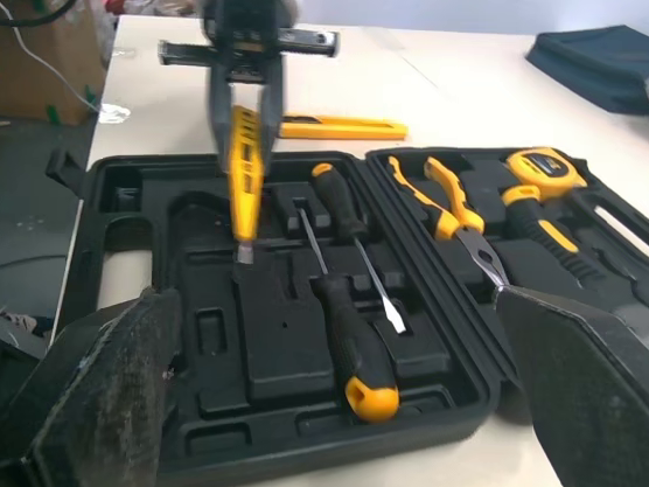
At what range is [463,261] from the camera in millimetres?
278

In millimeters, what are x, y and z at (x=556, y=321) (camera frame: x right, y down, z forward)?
(39, 13, 78)

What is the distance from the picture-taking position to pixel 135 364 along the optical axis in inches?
2.80

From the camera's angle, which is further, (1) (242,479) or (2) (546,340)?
(1) (242,479)

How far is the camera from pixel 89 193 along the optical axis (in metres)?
0.279

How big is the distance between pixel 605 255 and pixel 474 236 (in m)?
0.086

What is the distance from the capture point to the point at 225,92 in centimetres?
27.0

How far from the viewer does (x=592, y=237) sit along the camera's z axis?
1.021 feet

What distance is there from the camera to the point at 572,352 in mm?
73

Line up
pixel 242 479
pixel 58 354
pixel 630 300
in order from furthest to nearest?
1. pixel 630 300
2. pixel 242 479
3. pixel 58 354

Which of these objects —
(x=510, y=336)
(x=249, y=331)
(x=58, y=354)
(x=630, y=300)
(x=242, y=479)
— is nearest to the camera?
(x=58, y=354)

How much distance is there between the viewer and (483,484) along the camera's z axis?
0.196 m

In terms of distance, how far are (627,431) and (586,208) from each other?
31.4 centimetres

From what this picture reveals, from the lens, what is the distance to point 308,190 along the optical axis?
32.2cm

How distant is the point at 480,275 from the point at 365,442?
13.3 centimetres

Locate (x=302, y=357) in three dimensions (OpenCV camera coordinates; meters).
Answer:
(-0.010, 0.053, 0.212)

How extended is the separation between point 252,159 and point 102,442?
0.221 meters

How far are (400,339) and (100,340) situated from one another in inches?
7.14

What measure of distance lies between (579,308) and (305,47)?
264 millimetres

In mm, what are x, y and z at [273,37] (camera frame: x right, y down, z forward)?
(-31, -122, 275)

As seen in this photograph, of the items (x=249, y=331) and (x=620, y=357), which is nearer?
(x=620, y=357)

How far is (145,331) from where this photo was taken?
76mm

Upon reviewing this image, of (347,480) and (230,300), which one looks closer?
(347,480)
